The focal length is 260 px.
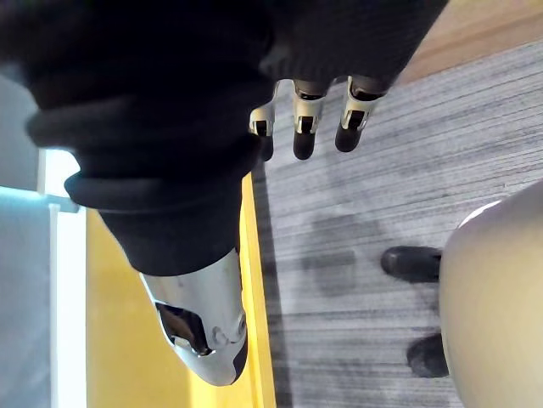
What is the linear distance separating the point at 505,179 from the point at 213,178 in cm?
63.7

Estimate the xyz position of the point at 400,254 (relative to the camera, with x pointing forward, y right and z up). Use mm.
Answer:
(537, 282, -89)

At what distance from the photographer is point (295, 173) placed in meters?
0.68

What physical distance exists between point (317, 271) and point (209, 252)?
0.58 metres

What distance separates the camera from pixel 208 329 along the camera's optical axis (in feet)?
0.23

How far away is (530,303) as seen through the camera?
0.11 metres

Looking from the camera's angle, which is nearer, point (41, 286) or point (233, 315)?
point (233, 315)

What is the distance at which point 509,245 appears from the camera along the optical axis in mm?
129

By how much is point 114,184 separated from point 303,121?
0.13 metres

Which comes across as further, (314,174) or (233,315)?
(314,174)

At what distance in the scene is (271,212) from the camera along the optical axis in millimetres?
692

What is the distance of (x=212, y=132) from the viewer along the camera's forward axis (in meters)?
0.05

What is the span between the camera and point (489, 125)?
0.51 meters

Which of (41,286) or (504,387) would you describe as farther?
(41,286)

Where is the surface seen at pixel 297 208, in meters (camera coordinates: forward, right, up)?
(0.660, 0.082, 0.009)

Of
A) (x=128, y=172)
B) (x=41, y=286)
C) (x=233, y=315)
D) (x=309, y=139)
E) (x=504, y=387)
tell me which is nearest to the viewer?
(x=128, y=172)

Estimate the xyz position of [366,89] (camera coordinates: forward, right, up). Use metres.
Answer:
(0.117, 0.046, 0.055)

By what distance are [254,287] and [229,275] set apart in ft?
1.47

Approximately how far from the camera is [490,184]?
495 mm

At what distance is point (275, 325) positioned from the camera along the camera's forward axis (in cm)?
64.2

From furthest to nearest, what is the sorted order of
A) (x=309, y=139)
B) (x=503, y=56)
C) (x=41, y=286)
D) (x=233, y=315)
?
1. (x=41, y=286)
2. (x=503, y=56)
3. (x=309, y=139)
4. (x=233, y=315)

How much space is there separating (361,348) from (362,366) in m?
0.04

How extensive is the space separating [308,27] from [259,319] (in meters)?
0.49
